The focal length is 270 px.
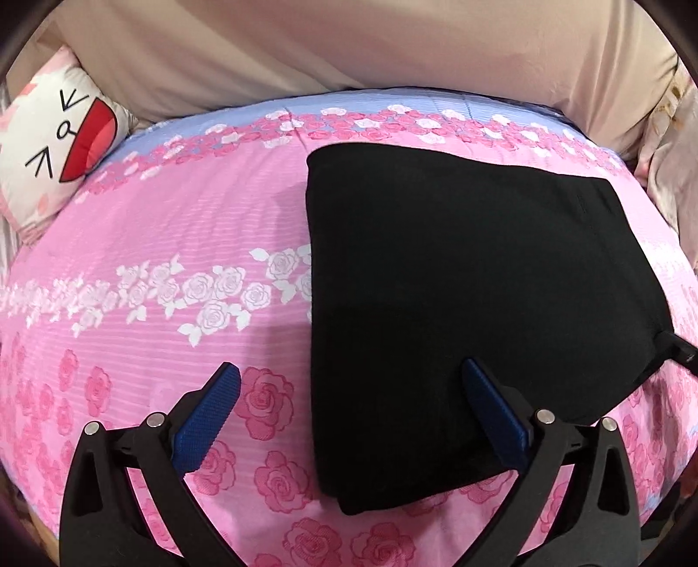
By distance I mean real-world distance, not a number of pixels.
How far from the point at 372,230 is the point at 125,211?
301 mm

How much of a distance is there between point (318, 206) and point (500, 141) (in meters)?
0.326

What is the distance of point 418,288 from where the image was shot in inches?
4.59

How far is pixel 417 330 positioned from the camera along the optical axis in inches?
4.28

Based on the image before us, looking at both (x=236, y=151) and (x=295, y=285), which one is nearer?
(x=295, y=285)

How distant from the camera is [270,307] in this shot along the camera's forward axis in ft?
0.512

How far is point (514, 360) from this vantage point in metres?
0.101

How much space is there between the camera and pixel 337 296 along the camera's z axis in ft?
0.389

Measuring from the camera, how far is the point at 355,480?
0.082 metres

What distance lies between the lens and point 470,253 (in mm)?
124

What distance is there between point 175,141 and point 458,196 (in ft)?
1.462

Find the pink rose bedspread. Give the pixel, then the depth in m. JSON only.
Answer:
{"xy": [174, 227], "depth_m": 0.203}

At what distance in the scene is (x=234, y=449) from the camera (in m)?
0.108

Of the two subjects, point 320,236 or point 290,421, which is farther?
point 320,236

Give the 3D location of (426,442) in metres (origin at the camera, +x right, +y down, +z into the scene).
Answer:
(0.031, 0.061, 0.087)

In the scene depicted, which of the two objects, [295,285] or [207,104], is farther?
[207,104]

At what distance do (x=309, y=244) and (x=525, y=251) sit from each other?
14.0cm

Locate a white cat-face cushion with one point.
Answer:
[56, 144]

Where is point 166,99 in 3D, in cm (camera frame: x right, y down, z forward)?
(-35.0, -35.9, 33.5)
